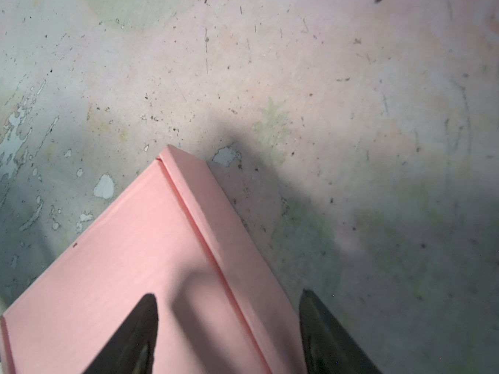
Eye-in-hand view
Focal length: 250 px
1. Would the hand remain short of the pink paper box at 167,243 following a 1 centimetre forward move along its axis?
Yes
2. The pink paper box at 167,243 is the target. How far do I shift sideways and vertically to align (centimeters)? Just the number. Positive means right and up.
-2.3, +0.9
